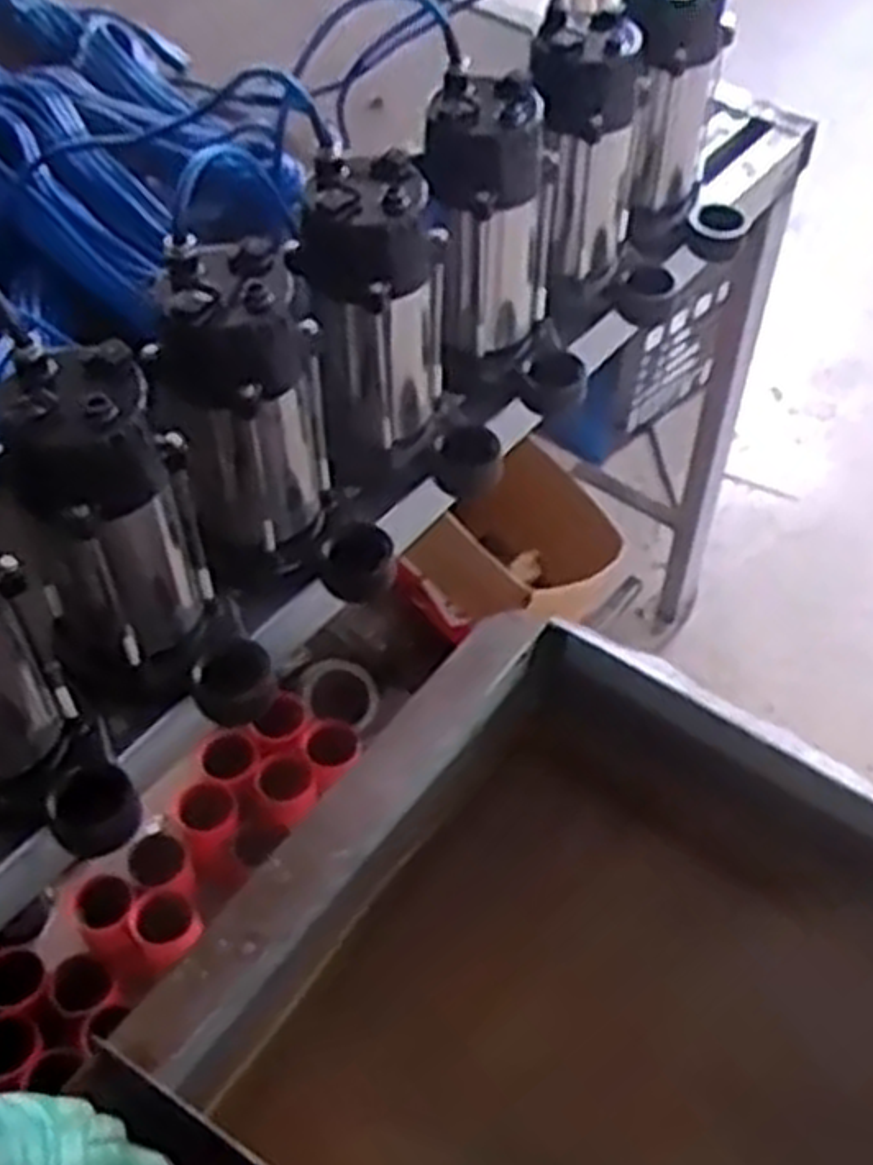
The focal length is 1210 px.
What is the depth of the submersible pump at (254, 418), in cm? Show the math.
Edge pixels: (231, 241), (350, 600)
Physical span ≈ 25.9 cm
Span in the image = sqrt((350 - 231)^2 + (600 - 241)^2) = 378 px
Depth = focal length * physical span / span in the image = 1210 * 25.9 / 378 = 82.9 cm
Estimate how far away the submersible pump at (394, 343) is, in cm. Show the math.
Edge pixels: (390, 150), (456, 496)
Physical span ≈ 26.3 cm
Span in the image = sqrt((456 - 390)^2 + (496 - 150)^2) = 352 px
Depth = focal length * physical span / span in the image = 1210 * 26.3 / 352 = 90.4 cm
